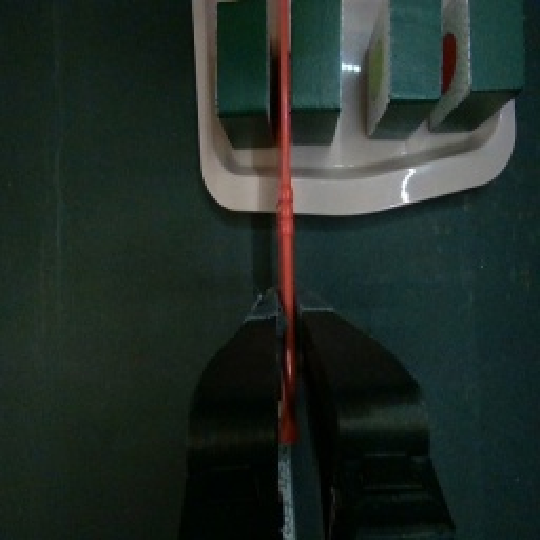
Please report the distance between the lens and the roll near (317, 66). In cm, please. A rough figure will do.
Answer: 14 centimeters
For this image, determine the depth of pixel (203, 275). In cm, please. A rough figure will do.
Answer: 18 centimeters
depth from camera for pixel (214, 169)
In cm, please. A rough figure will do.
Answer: 18 centimeters
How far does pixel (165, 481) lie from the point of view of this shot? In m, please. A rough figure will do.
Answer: 0.18 meters
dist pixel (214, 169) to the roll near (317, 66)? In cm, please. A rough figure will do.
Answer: 7 centimeters
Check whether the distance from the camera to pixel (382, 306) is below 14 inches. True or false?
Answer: true
